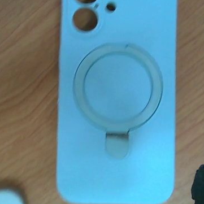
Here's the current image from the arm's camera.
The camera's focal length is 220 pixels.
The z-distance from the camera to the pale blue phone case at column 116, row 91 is 142 mm.
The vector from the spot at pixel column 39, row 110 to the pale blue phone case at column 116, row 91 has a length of 54 mm.
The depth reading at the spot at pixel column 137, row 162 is 144 mm.
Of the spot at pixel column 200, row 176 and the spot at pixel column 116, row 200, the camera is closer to the spot at pixel column 200, row 176.
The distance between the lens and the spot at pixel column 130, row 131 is 143 mm.
